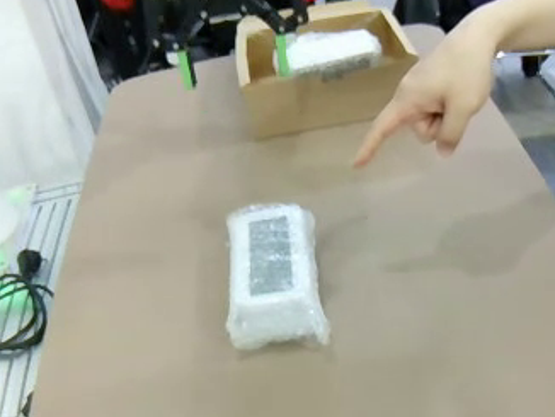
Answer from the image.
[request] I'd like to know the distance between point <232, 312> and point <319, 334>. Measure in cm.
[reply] approx 8.1 centimeters
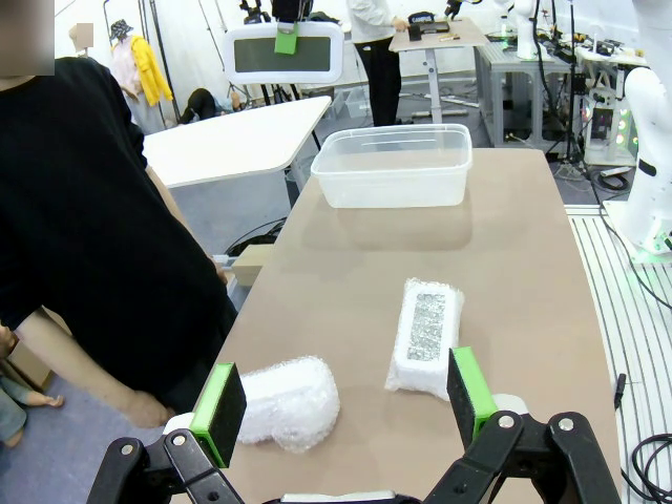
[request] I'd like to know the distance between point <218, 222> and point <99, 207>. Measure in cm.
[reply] approx 223.8 centimeters
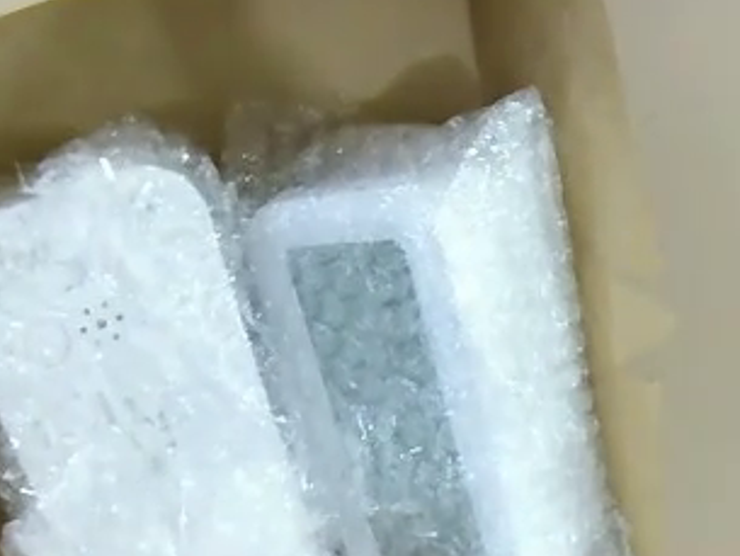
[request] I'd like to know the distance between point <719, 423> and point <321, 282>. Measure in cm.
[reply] approx 19.3 centimeters
